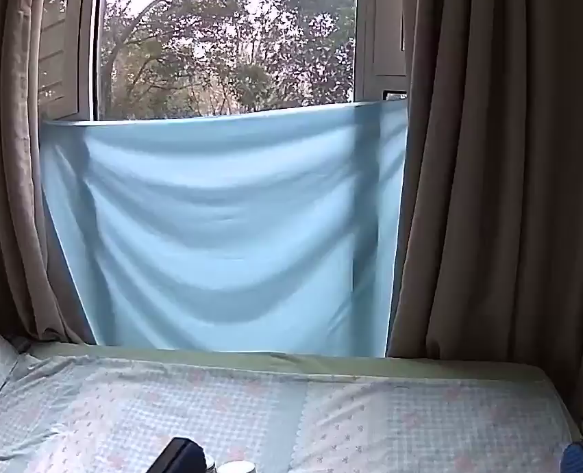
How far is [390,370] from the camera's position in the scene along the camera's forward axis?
3.078ft

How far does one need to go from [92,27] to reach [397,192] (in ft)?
3.76

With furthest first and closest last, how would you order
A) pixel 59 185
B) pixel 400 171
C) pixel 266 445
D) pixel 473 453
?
pixel 59 185, pixel 400 171, pixel 266 445, pixel 473 453

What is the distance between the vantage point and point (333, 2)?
3.444 ft

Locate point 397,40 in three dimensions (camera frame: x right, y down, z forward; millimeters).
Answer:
(248, -535, 1009)

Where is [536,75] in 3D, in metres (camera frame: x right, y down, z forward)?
(0.502, -0.384, 0.765)

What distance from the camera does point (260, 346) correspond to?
4.312 feet

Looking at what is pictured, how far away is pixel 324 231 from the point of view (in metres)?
1.18

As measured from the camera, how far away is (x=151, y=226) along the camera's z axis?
1.29 metres

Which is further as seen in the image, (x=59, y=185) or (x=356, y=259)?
(x=59, y=185)

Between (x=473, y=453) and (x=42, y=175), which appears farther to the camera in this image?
(x=42, y=175)

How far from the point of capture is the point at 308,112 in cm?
111.0

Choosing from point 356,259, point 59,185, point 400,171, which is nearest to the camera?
point 400,171

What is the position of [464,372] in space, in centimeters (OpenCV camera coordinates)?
(41.1, 31.9, 90.2)

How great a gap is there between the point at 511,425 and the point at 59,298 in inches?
55.17

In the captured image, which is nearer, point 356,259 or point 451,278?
point 451,278

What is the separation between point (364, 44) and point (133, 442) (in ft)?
3.63

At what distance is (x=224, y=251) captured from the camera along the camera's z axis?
1.26 meters

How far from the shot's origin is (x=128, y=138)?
1230 millimetres

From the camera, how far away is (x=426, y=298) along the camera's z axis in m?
0.97

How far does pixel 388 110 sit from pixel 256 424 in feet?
2.73

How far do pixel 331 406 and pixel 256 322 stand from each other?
509 millimetres

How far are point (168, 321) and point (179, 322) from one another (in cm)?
4.3
